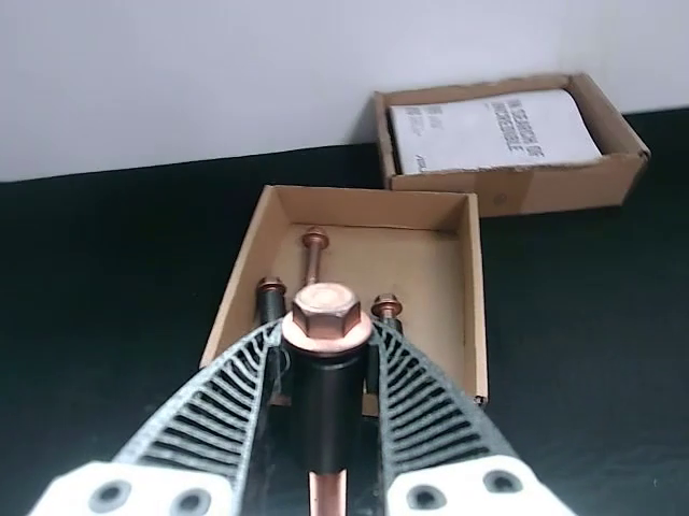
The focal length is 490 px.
The z-distance from the camera to the black cylindrical sleeve at pixel [323, 402] is 4.8 in.
The distance from the camera to the spot at [501, 160] comes out to 14.0 in.
The depth of the spot at [672, 325] is 12.0 in.
In this image, the depth of the spot at [94, 488] is roughly 2.9 in.
When the spot at [285, 376] and the spot at [106, 105] are compared by distance to the camera, the closer is the spot at [285, 376].
As far as I can tell, the spot at [412, 450] is 3.4 in from the camera.
Along the camera's viewing axis, the spot at [199, 91] is 16.5 in out.
A string stretched from the spot at [285, 376] to the spot at [501, 160] would measure 11.2 in.
